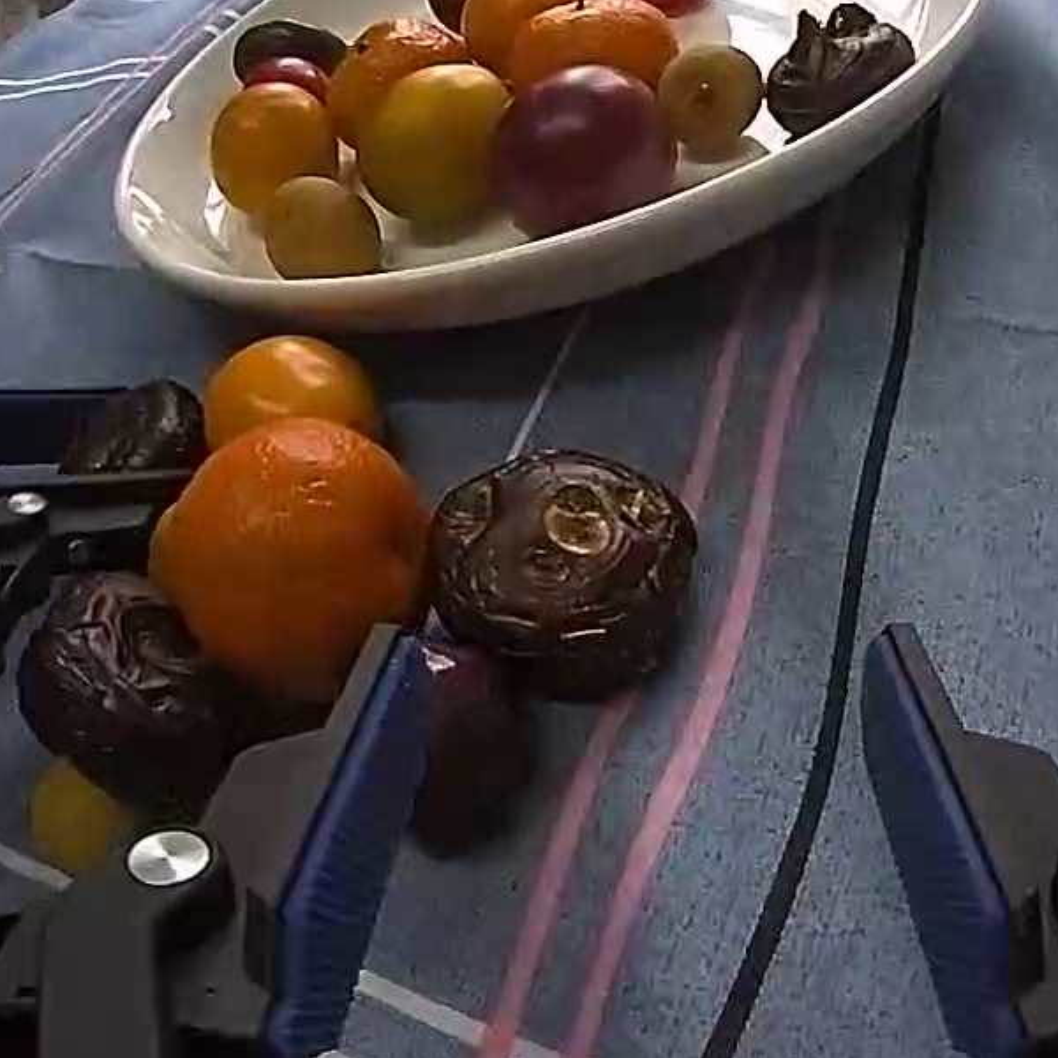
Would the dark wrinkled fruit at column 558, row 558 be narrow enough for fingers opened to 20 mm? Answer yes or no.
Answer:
no
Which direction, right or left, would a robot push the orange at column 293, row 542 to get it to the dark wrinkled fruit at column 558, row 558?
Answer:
right
